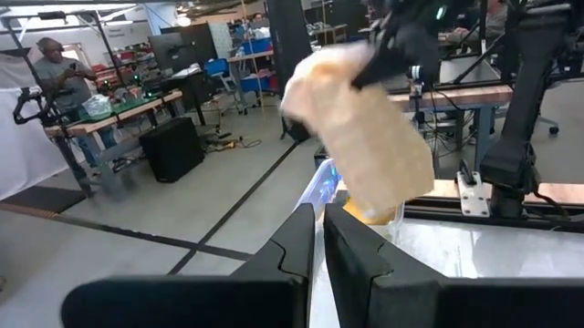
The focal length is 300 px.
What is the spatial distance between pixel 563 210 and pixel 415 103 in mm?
1073

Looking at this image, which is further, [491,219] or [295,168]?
[295,168]

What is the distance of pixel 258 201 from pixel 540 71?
2345mm

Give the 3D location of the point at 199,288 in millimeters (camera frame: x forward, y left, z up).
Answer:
(35, 11, -14)

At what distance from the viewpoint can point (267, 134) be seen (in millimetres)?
4316

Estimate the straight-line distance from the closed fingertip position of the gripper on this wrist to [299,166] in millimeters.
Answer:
3063

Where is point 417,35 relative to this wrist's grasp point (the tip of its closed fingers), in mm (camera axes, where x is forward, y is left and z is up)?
(199, -120, 158)

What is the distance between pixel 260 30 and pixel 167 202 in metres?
3.532

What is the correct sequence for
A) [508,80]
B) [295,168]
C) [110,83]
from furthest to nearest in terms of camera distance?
[110,83]
[295,168]
[508,80]

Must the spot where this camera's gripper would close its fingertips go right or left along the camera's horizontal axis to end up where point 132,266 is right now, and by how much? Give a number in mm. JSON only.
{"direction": "left", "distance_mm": 1202}

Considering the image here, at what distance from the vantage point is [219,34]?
17.675 ft

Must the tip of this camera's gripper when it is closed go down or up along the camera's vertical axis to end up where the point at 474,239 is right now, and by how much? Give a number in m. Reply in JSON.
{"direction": "down", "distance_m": 0.127}

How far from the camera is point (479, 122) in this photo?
4.880 ft

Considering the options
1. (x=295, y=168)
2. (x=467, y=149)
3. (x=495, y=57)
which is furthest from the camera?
(x=295, y=168)

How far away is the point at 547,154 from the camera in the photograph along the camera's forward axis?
2.363 m

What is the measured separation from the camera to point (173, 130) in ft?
11.205

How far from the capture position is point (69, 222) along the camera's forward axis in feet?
9.877

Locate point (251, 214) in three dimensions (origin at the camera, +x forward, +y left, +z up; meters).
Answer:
(2.507, 0.360, -0.406)

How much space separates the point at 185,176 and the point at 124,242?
46.46 inches

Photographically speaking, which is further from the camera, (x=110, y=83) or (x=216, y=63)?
(x=216, y=63)

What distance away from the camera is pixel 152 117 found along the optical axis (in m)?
3.846

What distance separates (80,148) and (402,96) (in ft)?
11.151

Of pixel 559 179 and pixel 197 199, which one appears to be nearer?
pixel 559 179

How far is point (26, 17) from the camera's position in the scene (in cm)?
308.8

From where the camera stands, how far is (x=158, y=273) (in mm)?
2052

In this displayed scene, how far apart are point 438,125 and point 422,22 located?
9.418 feet

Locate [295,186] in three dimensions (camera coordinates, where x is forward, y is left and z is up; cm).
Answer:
(280.1, -1.2, -18.6)
